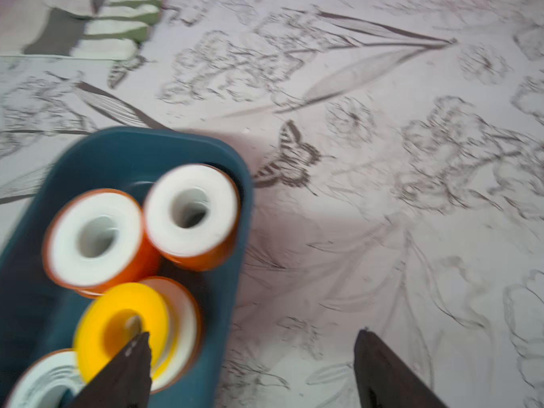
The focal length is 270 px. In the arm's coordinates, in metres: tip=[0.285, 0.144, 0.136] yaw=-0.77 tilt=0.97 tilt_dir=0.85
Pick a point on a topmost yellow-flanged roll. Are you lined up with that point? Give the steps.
Topmost yellow-flanged roll: at (129, 311)
Spot straight below the gripper: (266, 352)
Offset right in the image ≈ -0.088 m
Offset up in the image ≈ 0.022 m
Image right, in the arm's axes = (cos(yaw), sin(yaw)) = (cos(-0.77), sin(-0.77)) = (0.718, -0.696)
Image up, in the arm's axes = (-sin(yaw), cos(yaw)) = (0.696, 0.718)
Move = offset right × image right + offset up × image up = -0.088 × (0.718, -0.696) + 0.022 × (0.696, 0.718) = (-0.048, 0.077) m
Goal = tip + move = (0.285, 0.144) + (-0.048, 0.077) = (0.237, 0.221) m
Distance to move = √((-0.048)² + 0.077²) = 0.091 m
Lined up (within 0.02 m)? 0.091 ≥ 0.02, so no
